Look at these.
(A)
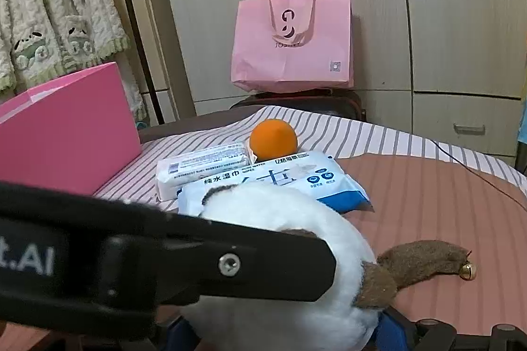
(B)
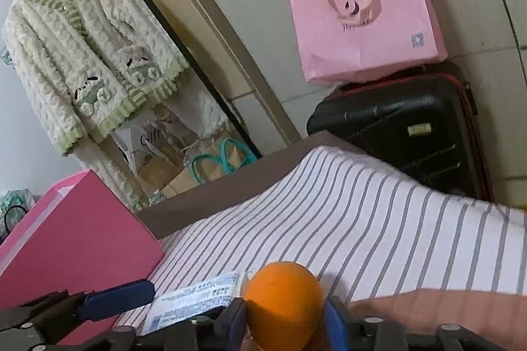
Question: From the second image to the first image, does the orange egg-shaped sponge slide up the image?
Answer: Yes.

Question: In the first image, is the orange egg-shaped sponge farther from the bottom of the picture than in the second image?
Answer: Yes.

